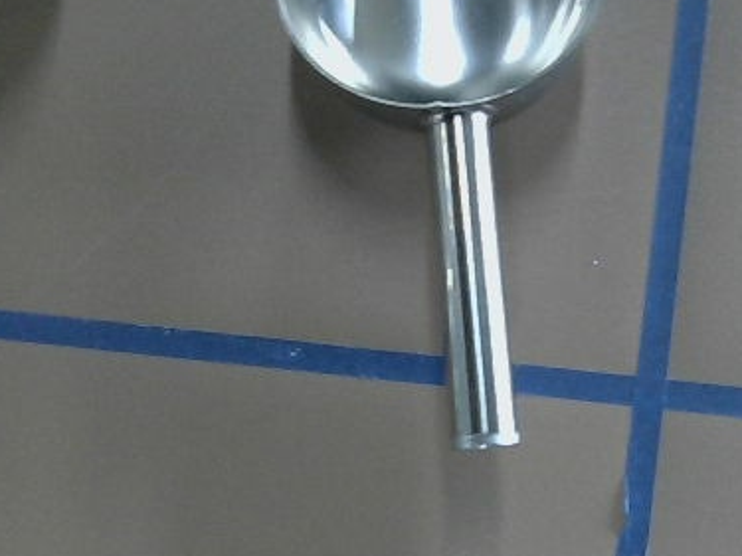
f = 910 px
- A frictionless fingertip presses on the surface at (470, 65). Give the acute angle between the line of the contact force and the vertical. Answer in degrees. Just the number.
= 14
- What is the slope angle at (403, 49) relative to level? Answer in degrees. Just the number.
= 18
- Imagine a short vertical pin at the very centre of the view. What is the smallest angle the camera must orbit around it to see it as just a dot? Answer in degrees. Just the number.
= 8
